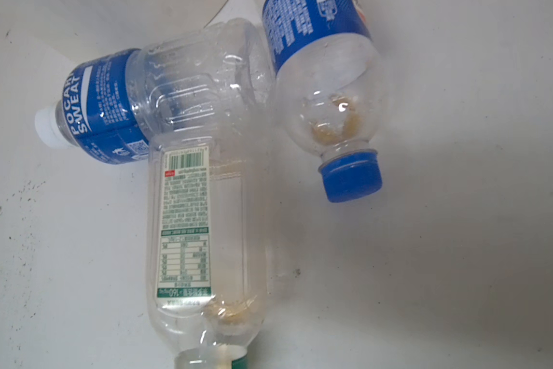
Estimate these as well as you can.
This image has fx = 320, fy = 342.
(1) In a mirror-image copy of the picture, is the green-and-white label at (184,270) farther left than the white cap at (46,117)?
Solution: yes
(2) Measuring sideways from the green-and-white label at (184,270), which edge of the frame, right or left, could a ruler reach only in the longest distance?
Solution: right
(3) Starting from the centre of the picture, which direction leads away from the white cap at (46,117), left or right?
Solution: right
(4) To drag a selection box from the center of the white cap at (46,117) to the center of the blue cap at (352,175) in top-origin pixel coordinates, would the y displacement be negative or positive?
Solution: positive
